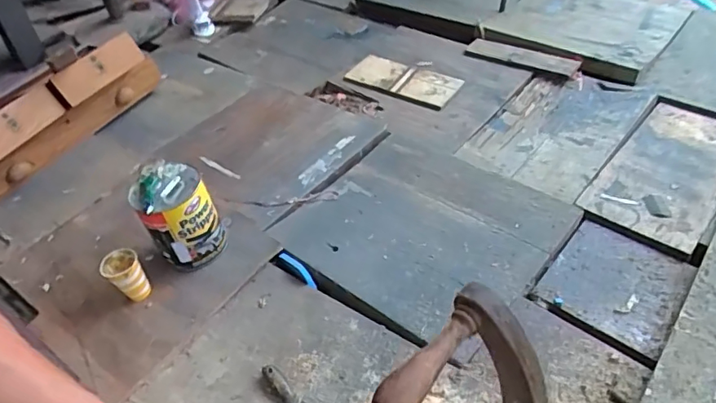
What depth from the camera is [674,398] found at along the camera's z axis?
0.95m

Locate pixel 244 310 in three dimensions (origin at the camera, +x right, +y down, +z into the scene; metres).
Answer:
(-0.262, 0.251, 1.226)

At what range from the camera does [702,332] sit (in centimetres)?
105.5

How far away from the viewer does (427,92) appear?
1826 mm

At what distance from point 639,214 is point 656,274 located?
0.621ft

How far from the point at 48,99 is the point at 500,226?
139.5cm

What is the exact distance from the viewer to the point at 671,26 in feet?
6.75

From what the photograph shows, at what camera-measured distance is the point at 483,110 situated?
1.75 m

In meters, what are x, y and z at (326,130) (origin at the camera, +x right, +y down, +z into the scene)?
(-0.102, -0.231, 1.722)

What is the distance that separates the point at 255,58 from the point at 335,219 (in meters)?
0.99

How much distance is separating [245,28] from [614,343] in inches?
75.34

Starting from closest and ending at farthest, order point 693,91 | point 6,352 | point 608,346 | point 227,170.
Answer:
point 6,352, point 608,346, point 227,170, point 693,91

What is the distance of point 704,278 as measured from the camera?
3.792 ft

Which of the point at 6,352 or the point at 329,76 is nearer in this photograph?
the point at 6,352

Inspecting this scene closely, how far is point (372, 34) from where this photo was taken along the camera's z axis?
2197 mm

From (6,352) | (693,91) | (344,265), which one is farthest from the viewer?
(693,91)

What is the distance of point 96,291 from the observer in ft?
4.24

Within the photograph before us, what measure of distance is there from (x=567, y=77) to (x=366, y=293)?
3.906ft

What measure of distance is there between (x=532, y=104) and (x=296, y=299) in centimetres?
107.7

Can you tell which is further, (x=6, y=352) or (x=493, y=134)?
(x=493, y=134)

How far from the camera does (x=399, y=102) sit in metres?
1.84

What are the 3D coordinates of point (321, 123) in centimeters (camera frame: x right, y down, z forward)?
(-12.0, -25.7, 175.2)
